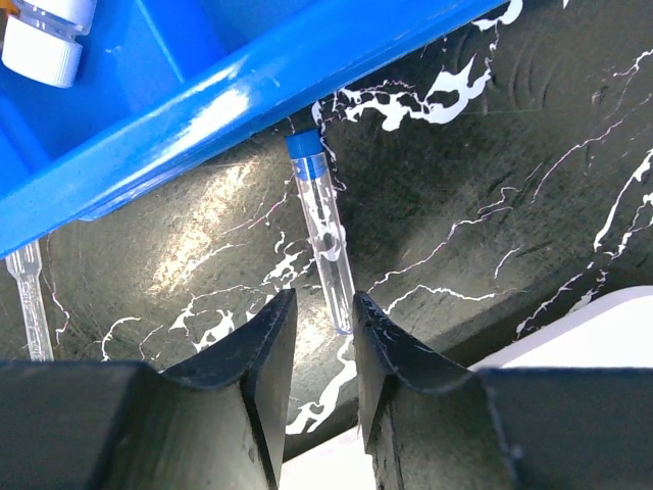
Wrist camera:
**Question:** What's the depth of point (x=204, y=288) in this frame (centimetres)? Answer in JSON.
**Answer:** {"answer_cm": 17.4}

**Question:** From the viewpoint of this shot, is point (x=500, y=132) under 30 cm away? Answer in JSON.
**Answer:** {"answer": true}

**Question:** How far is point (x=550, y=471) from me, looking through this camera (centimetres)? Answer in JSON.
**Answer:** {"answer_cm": 2.9}

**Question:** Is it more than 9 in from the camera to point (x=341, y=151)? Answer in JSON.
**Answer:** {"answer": false}

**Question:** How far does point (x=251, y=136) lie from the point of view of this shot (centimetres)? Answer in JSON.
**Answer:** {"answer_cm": 15.4}

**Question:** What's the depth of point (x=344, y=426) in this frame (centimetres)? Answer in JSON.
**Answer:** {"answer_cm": 19.2}

